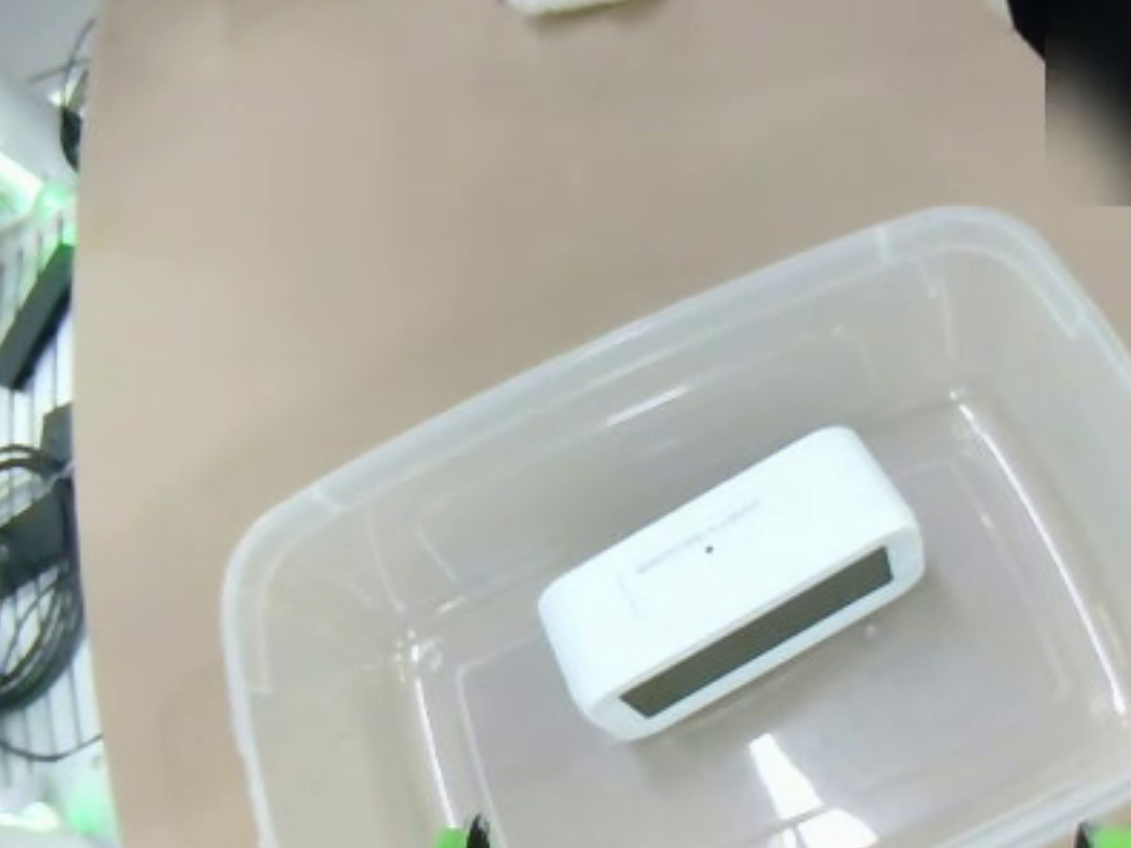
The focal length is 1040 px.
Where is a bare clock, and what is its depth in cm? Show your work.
Location: (728, 580)
Edges: (564, 680), (898, 490)
Apparent size = √((898 − 564)² + (680 − 490)²) = 384 px
Actual size ≈ 13.3 cm
Distance = focal length × actual size ÷ apparent size = 1040 × 13.3 ÷ 384 = 36.0 cm
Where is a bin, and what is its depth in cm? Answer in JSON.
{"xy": [382, 485], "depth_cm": 37.1}
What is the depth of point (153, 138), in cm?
64.6
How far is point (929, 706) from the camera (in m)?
0.394
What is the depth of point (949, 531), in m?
0.415
